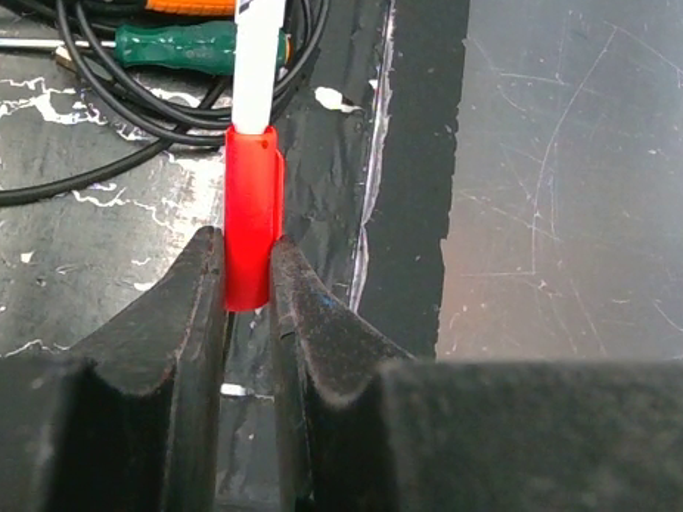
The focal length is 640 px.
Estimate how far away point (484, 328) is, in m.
0.369
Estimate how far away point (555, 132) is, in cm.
41.5
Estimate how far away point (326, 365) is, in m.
0.073
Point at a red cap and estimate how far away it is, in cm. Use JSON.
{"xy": [251, 157], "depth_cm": 13.5}
